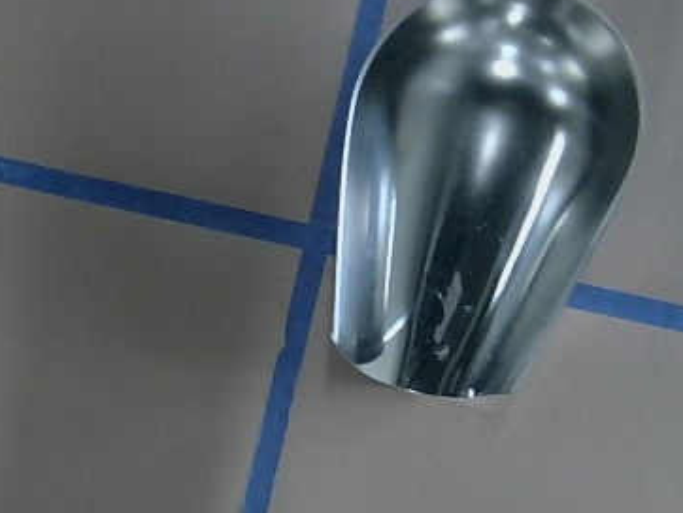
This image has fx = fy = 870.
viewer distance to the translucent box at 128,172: Not in view
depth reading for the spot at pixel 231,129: 34.1 centimeters
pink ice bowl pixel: Pink ice bowl not found
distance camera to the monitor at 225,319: Not in this picture
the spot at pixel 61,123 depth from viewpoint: 34.2 centimeters
